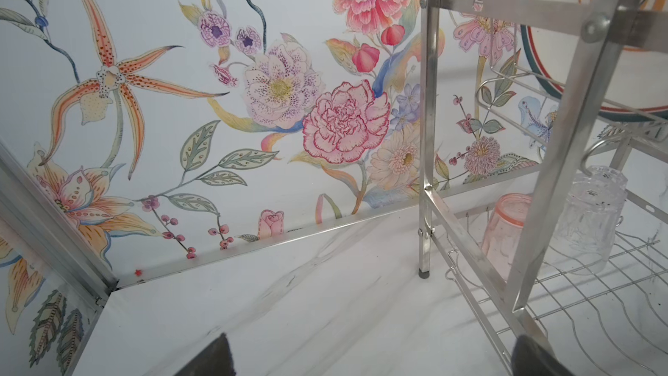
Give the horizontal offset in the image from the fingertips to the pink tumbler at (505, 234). Right by 153 millimetres
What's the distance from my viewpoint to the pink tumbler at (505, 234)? 323 millimetres
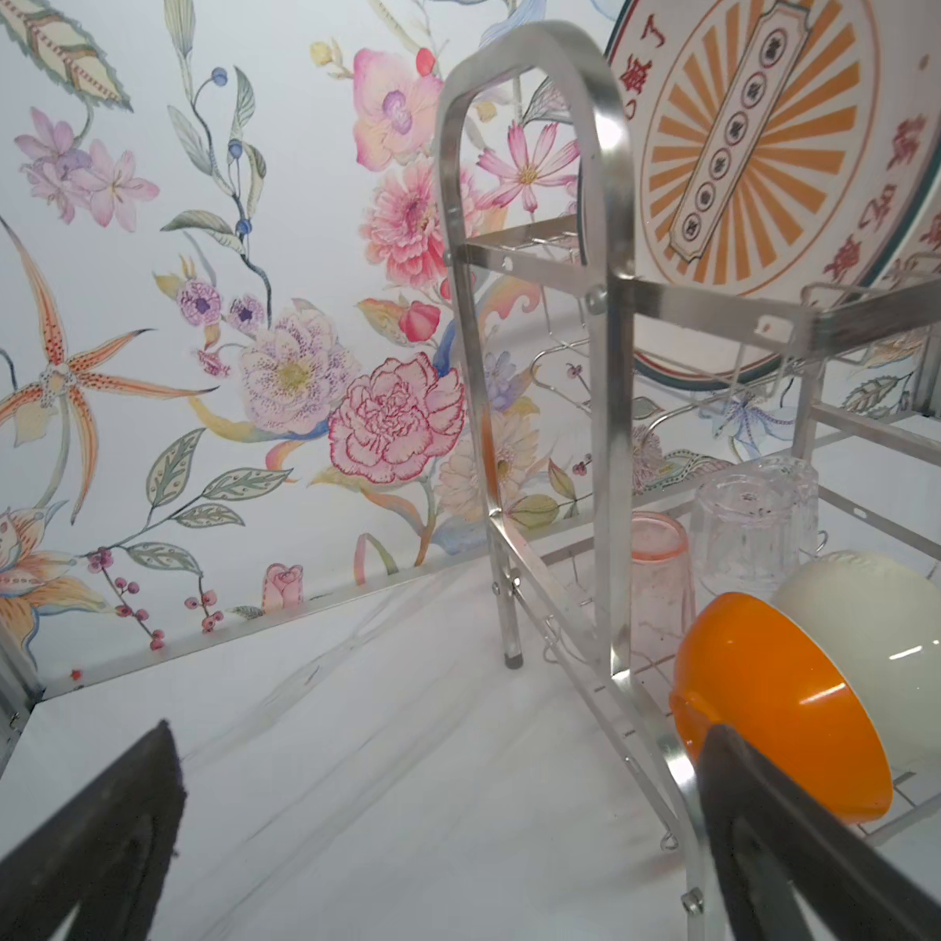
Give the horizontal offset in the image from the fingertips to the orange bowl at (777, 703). Right by 166 millimetres
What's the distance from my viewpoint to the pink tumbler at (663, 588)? 371 millimetres
